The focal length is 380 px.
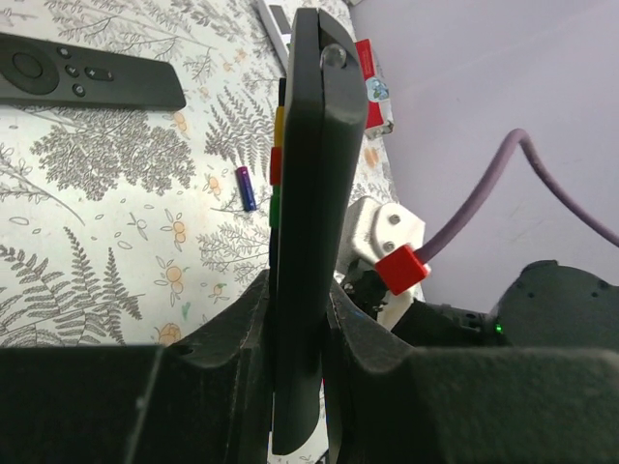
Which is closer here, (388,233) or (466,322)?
(388,233)

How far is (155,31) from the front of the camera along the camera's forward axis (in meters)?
0.314

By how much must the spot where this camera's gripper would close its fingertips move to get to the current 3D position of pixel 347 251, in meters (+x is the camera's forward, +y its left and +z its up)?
(0.037, -0.024, 0.010)

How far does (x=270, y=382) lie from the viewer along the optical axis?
0.093 m

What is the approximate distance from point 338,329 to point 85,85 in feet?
0.769

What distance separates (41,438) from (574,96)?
2.732 ft

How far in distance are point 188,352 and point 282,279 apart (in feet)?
0.077

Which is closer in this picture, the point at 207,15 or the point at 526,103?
the point at 207,15

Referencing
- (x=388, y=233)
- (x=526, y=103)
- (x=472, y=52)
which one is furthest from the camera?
(x=472, y=52)

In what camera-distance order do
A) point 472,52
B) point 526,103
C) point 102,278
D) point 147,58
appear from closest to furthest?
1. point 102,278
2. point 147,58
3. point 526,103
4. point 472,52

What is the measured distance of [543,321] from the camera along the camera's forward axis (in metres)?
0.168

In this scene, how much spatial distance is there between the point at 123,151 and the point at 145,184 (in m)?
0.026

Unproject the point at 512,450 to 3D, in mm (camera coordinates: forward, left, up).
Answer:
(29, -16, -17)

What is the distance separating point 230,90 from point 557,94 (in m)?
0.603

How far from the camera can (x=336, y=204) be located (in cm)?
6.4

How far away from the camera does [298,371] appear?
0.095 m

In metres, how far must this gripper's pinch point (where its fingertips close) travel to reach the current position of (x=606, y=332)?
0.135

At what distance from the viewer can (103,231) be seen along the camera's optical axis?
0.235m

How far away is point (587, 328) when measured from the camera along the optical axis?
16.3 centimetres

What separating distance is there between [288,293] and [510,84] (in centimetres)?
78.8

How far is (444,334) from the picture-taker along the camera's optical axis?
234mm

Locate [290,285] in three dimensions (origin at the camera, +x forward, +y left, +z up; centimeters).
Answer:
(8.0, 0.2, -1.1)

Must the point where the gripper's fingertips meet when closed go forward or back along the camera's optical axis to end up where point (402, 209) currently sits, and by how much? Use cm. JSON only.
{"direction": "forward", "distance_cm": 6.2}

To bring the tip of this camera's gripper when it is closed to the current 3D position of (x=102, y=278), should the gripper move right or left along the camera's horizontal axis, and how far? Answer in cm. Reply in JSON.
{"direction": "left", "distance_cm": 11.9}

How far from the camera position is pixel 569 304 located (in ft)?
0.556

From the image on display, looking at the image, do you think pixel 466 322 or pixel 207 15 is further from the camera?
pixel 207 15

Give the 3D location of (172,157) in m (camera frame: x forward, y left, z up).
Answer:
(0.296, 0.101, 0.061)
